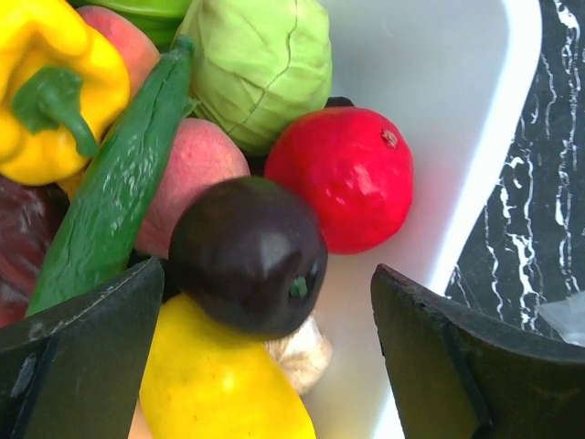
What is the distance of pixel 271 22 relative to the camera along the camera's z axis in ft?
0.610

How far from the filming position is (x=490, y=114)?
182 millimetres

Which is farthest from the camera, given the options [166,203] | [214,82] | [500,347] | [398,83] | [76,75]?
[398,83]

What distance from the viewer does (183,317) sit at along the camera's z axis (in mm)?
168

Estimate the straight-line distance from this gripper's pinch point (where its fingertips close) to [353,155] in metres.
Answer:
0.063

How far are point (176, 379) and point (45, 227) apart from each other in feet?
0.303

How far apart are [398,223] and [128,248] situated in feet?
0.392

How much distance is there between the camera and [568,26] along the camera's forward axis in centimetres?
39.8

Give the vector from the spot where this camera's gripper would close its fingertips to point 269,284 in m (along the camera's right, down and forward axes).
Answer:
(0.002, 0.003, -0.011)

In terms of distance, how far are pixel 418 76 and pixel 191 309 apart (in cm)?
17.2

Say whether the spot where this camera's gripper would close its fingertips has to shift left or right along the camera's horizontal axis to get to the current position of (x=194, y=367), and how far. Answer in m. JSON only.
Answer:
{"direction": "left", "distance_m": 0.029}

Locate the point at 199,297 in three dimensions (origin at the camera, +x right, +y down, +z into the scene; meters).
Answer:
(-0.034, 0.029, 0.144)

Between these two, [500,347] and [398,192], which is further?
[398,192]

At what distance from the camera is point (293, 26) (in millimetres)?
189

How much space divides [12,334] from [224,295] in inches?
2.73

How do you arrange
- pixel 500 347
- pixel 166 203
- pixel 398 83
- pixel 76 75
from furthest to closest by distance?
1. pixel 398 83
2. pixel 166 203
3. pixel 76 75
4. pixel 500 347

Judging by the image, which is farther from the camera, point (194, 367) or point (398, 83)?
point (398, 83)

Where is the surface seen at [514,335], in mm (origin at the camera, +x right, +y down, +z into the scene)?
(46, 24, 84)

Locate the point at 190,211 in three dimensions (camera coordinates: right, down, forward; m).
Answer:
(-0.039, -0.003, 0.150)

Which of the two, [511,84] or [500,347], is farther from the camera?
[511,84]

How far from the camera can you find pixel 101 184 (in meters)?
0.148

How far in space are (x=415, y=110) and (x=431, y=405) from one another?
6.58 inches

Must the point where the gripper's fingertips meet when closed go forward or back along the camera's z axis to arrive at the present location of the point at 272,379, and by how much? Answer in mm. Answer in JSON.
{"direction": "forward", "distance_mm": 19}

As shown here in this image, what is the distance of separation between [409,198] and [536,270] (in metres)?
0.292

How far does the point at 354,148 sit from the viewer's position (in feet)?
0.559

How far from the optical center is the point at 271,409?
160mm

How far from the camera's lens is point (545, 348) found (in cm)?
7.3
